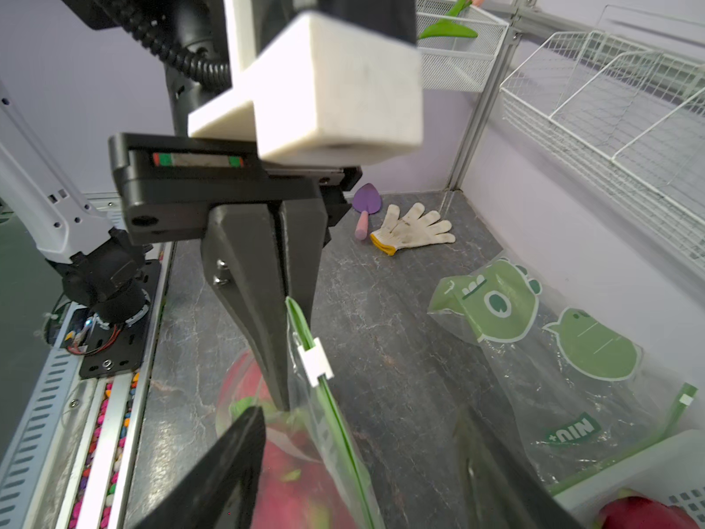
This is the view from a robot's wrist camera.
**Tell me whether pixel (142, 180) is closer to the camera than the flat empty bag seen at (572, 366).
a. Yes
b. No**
a. Yes

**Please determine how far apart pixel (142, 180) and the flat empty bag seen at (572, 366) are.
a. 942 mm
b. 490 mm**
b. 490 mm

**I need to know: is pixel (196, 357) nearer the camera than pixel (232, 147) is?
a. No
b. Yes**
a. No

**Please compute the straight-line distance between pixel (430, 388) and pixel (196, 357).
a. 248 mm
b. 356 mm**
b. 356 mm

